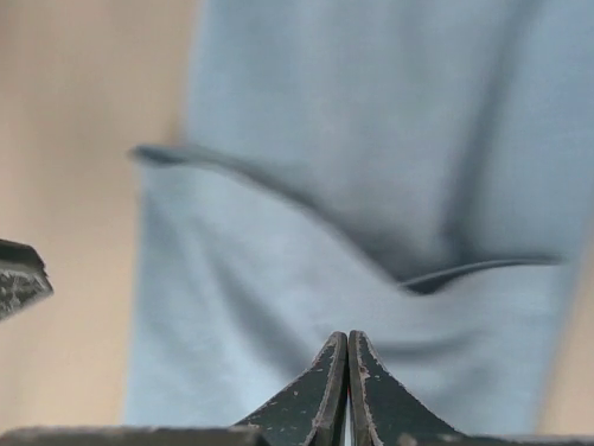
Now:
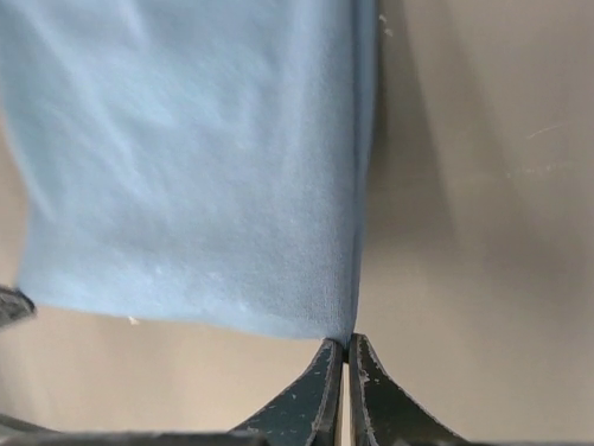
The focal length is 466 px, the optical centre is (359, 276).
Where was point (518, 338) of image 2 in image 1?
out of view
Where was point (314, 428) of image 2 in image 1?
on the gripper
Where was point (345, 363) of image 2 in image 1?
on the gripper
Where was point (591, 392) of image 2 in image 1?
out of view
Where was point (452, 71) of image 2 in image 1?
out of view
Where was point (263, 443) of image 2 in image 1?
on the gripper
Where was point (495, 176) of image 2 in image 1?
out of view
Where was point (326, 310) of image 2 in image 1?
out of view
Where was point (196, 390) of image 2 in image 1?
out of view
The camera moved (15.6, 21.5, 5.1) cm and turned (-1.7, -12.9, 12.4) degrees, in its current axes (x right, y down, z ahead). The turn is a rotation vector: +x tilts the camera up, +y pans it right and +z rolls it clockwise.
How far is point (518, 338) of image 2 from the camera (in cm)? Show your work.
In image 1: out of view, so can't triangulate
Depth by eye ≈ 17.7 cm
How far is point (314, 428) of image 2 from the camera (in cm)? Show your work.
In image 1: it moves with the camera, so can't triangulate
Depth by eye ≈ 7.5 cm
